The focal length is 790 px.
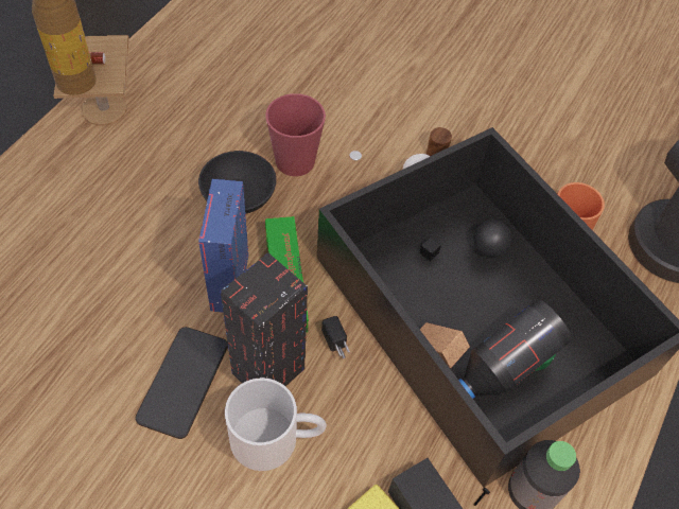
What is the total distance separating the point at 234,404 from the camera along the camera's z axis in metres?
0.97

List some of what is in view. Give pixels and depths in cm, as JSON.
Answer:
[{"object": "cylinder", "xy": [438, 140], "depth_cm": 125.4}, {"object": "cube", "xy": [430, 249], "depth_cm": 116.2}, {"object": "bowl", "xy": [241, 170], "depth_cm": 124.4}, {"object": "box", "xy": [223, 239], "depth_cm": 97.4}]

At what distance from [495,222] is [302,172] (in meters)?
0.31

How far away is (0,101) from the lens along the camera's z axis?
8.185 feet

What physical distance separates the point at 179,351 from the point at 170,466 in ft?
0.51

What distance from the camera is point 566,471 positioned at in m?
0.90

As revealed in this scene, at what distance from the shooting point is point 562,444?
89.4 cm

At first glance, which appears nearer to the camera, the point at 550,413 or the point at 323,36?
the point at 550,413

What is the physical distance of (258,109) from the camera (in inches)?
52.53

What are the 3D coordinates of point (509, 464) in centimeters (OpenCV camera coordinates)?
(20.7, 25.7, 97.1)

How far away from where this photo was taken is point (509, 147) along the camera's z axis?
115.3 cm

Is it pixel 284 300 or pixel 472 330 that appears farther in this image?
pixel 472 330

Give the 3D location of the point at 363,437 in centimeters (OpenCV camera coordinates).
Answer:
(3.1, 23.5, 102.3)

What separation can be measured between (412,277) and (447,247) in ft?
0.26

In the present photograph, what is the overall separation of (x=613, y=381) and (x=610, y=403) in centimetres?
11.6

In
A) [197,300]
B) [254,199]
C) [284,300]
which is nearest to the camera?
[284,300]

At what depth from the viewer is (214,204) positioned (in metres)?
1.00

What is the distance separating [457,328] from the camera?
1.12 meters
